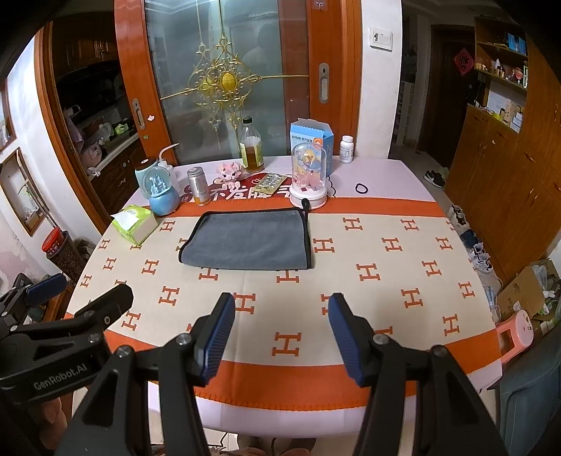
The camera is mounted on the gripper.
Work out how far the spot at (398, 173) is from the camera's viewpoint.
70.8 centimeters.
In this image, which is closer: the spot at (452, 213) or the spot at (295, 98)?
The spot at (295, 98).
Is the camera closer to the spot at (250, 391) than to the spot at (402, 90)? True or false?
True.
